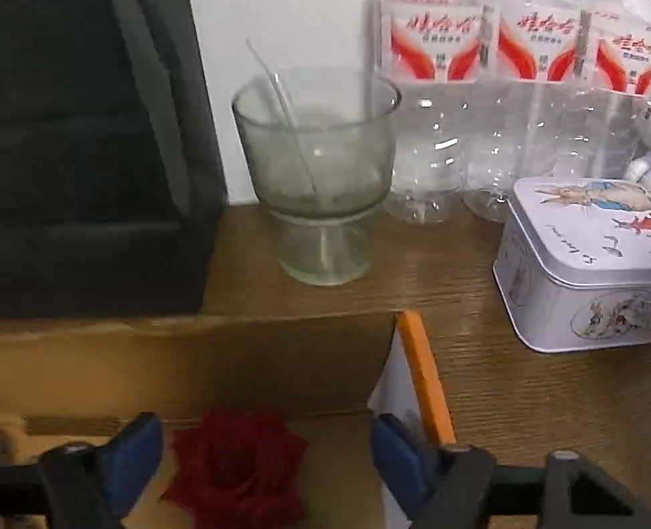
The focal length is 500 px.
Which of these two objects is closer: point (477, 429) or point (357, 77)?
point (477, 429)

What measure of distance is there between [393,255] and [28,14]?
244 mm

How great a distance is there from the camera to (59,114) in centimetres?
20.0

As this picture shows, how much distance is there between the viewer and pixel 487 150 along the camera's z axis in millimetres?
298

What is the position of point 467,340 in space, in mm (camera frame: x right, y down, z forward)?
(77, 40, 258)

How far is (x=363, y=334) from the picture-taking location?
186 millimetres

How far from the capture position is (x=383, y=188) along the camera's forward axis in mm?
255

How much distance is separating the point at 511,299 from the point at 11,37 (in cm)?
28.5

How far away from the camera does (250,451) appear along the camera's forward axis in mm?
177

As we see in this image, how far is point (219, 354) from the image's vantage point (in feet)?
0.610

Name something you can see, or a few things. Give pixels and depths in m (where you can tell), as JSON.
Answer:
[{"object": "printed tin", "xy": [594, 264], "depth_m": 0.211}, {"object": "rose", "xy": [236, 475], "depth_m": 0.173}, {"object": "glass cup", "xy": [313, 171]}]

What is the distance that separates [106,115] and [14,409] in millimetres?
153

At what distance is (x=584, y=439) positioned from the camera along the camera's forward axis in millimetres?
208

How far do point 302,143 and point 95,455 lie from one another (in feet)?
0.538

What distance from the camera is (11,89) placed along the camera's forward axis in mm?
189

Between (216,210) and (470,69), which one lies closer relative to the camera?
(470,69)

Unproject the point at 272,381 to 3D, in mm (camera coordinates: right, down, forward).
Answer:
(-21, 48, 199)

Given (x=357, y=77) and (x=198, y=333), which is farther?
(x=357, y=77)
